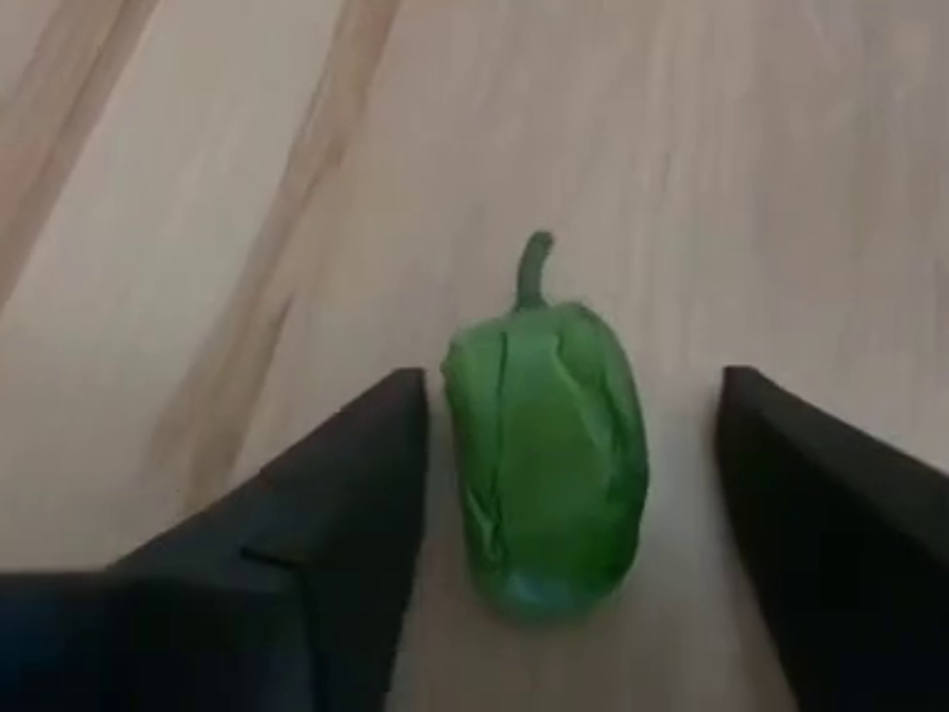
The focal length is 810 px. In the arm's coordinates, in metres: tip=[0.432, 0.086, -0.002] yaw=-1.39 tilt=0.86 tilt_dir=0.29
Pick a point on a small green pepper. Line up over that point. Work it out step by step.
Small green pepper: pixel (545, 455)
Going straight down, the gripper lands at: (582, 406)
Gap right in the picture ≈ -0.004 m
Gap up in the picture ≈ -0.010 m
Picture right, in the arm's axes = (cos(yaw), sin(yaw)) = (cos(-1.39), sin(-1.39)) = (0.180, -0.984)
Picture up, in the arm's axes = (-sin(yaw), cos(yaw)) = (0.984, 0.180)
Move = gap right × picture right + gap up × picture up = -0.004 × (0.180, -0.984) + (-0.010) × (0.984, 0.180) = (-0.011, 0.002) m
Goal = tip + move = (0.432, 0.086) + (-0.011, 0.002) = (0.421, 0.088) m
Length of the move = √((-0.011)² + 0.002²) = 0.011 m
Lined up before the move (within 0.02 m)? 0.011 < 0.02, so yes
